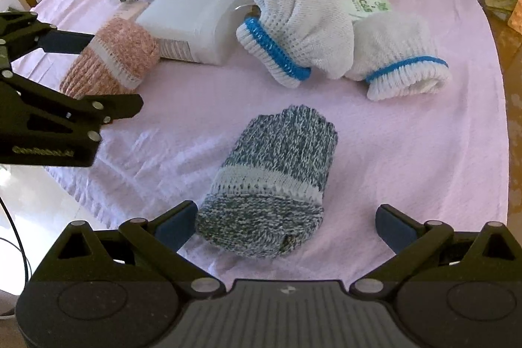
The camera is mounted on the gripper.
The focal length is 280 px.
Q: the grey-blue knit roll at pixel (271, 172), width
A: My estimate is 5.1 centimeters.
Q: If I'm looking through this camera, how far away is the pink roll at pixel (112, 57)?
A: Approximately 16.4 centimeters.
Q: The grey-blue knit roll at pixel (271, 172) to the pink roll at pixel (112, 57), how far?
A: The distance is about 14.9 centimeters.
